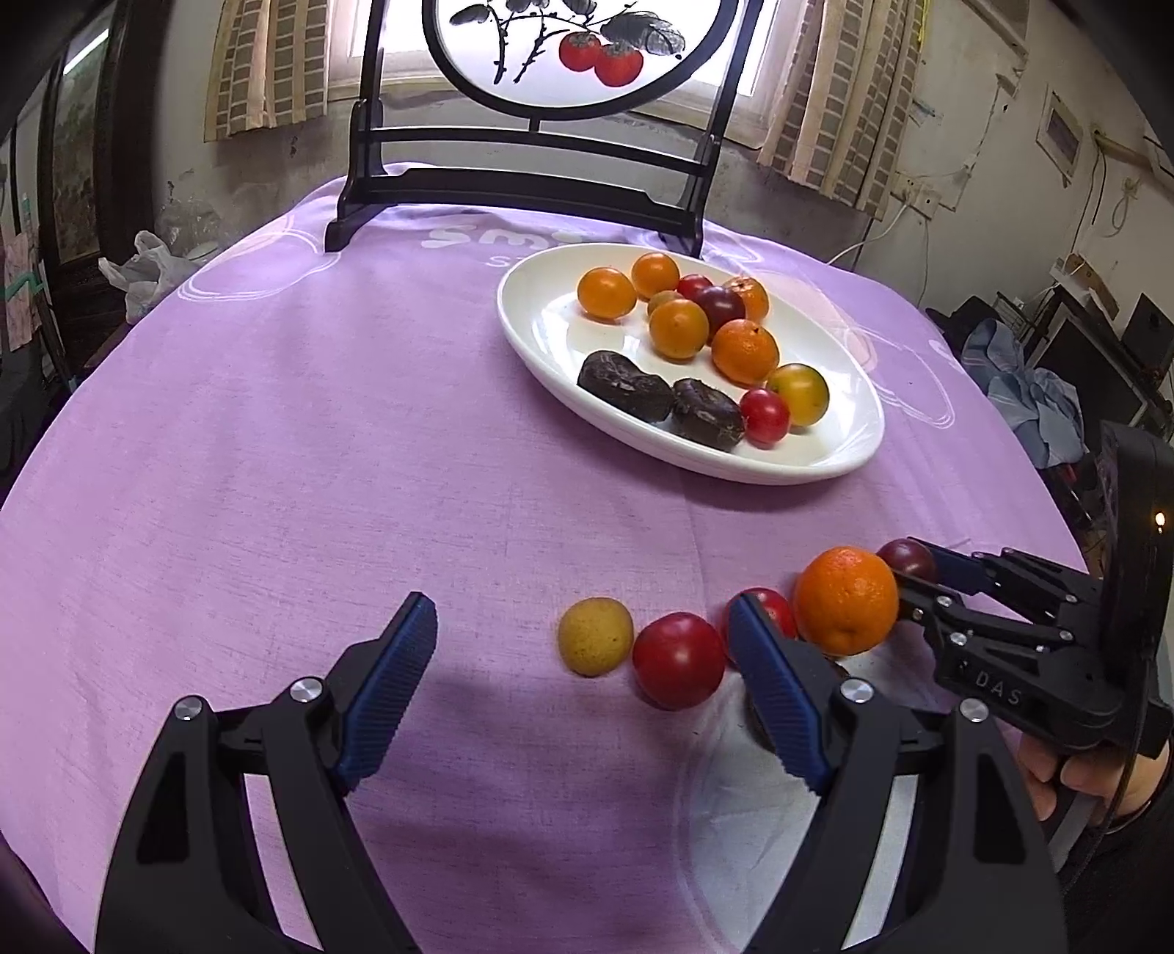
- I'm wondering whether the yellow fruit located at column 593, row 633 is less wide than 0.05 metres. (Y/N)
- Y.
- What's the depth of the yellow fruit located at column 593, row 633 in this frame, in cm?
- 13.6 centimetres.
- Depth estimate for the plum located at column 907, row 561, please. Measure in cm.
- 16.9 centimetres.
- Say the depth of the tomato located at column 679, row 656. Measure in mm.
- 132 millimetres.
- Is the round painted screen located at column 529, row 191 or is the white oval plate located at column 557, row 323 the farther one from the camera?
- The round painted screen.
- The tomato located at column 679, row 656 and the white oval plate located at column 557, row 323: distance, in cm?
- 21.7 centimetres.
